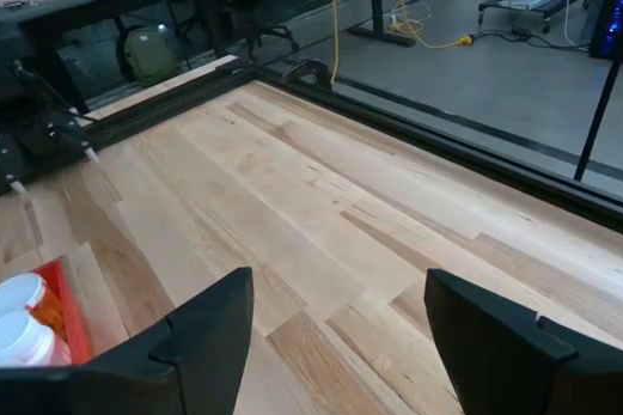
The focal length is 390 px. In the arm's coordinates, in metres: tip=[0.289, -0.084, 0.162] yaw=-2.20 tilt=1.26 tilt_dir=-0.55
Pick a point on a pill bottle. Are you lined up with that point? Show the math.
Pill bottle: pixel (18, 340)
Where the gripper would land if lowered vertically: below the picture
Error right in the picture ≈ -0.228 m
Error up in the picture ≈ 0.068 m
Picture right, in the arm's axes = (cos(yaw), sin(yaw)) = (cos(-2.20), sin(-2.20)) = (-0.589, -0.808)
Picture up, in the arm's axes = (-sin(yaw), cos(yaw)) = (0.808, -0.589)
Move = error right × picture right + error up × picture up = -0.228 × (-0.589, -0.808) + 0.068 × (0.808, -0.589) = (0.189, 0.144) m
Target = tip + move = (0.289, -0.084) + (0.189, 0.144) = (0.478, 0.060) m
Length of the move = √(0.189² + 0.144²) = 0.238 m
Lined up (within 0.02 m)? 0.238 ≥ 0.02, so no
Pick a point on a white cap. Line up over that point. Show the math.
White cap: pixel (18, 293)
Where the gripper would land if lowered vertically: below the picture
Error right in the picture ≈ -0.257 m
Error up in the picture ≈ 0.112 m
Picture right, in the arm's axes = (cos(yaw), sin(yaw)) = (cos(-2.20), sin(-2.20)) = (-0.589, -0.808)
Picture up, in the arm's axes = (-sin(yaw), cos(yaw)) = (0.808, -0.589)
Move = error right × picture right + error up × picture up = -0.257 × (-0.589, -0.808) + 0.112 × (0.808, -0.589) = (0.242, 0.142) m
Target = tip + move = (0.289, -0.084) + (0.242, 0.142) = (0.531, 0.058) m
Length of the move = √(0.242² + 0.142²) = 0.281 m
Lined up before the move (within 0.02 m)? 0.281 ≥ 0.02, so no
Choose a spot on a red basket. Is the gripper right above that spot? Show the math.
Red basket: pixel (50, 270)
Where the gripper would land if lowered vertically: below the picture
Error right in the picture ≈ -0.257 m
Error up in the picture ≈ 0.146 m
Picture right, in the arm's axes = (cos(yaw), sin(yaw)) = (cos(-2.20), sin(-2.20)) = (-0.589, -0.808)
Picture up, in the arm's axes = (-sin(yaw), cos(yaw)) = (0.808, -0.589)
Move = error right × picture right + error up × picture up = -0.257 × (-0.589, -0.808) + 0.146 × (0.808, -0.589) = (0.269, 0.122) m
Target = tip + move = (0.289, -0.084) + (0.269, 0.122) = (0.558, 0.038) m
Length of the move = √(0.269² + 0.122²) = 0.295 m
Lined up (within 0.02 m)? 0.295 ≥ 0.02, so no
